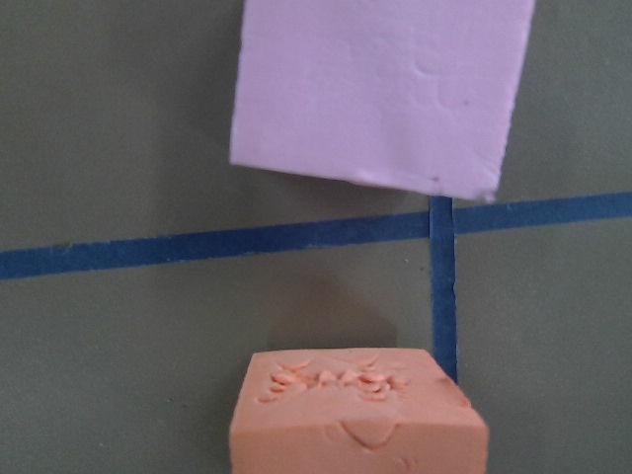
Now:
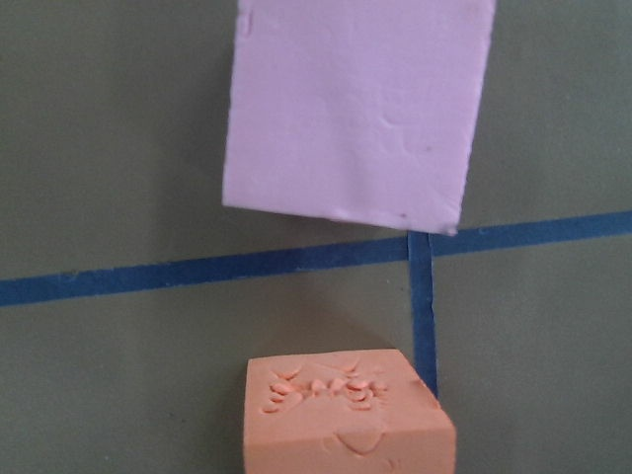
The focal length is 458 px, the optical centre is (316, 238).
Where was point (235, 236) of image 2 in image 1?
[242, 208]
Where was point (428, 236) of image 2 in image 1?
[452, 212]
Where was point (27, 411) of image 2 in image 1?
[16, 394]
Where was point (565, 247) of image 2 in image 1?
[598, 226]
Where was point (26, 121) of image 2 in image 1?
[14, 77]
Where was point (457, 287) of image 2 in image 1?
[481, 268]
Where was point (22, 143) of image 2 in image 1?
[9, 102]
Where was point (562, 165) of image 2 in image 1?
[598, 136]
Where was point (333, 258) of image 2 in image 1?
[348, 234]
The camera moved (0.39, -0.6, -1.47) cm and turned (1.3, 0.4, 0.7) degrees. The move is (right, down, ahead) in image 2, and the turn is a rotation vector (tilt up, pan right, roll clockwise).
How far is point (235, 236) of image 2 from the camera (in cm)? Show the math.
Same point in image 1: (242, 208)
Lens distortion: small
Without the rotation = (242, 208) rotated by (-1.3, -0.4, -0.7) degrees = (239, 219)
Shift in y = 219 − 236 = -17 px
Pixels from centre = 219 − 238 = -19 px
Depth = (focal length × move down − pixels from centre × move ahead) ÷ shift = (458 × (-0.6) − (-19) × (-1.47)) ÷ (-17) = (-274.8 − 27.93) ÷ (-17) = -302.73 ÷ (-17) = 17.8 cm
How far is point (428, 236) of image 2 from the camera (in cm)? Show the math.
Same point in image 1: (452, 212)
Lens distortion: small
Without the rotation = (452, 212) rotated by (-1.3, -0.4, -0.7) degrees = (448, 221)
Shift in x = 448 − 428 = 20 px
Pixels from centre = 448 − 316 = 132 px
Depth = (focal length × move right − pixels from centre × move ahead) ÷ shift = (458 × 0.39 − 132 × (-1.47)) ÷ 20 = (178.62 − (-194.04)) ÷ 20 = 372.66 ÷ 20 = 18.6 cm
